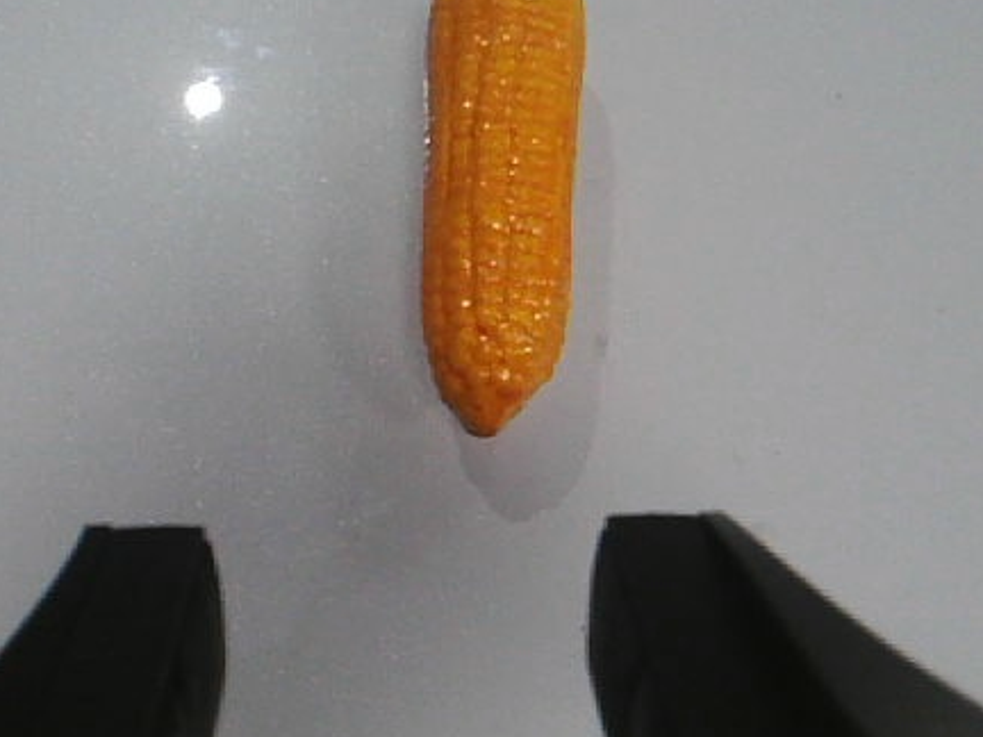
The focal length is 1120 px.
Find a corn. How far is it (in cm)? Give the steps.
Pixel: (506, 44)
Edge pixels: (426, 188), (572, 193)
Size in the image = √((572 − 426)² + (193 − 188)²) = 146 px
Physical size ≈ 3.7 cm
Distance from the camera = focal length × physical size ÷ size in the image = 1120 × 3.7 ÷ 146 = 28.4 cm
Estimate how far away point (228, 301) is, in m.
0.319
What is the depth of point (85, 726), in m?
0.083
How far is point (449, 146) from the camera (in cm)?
29.1
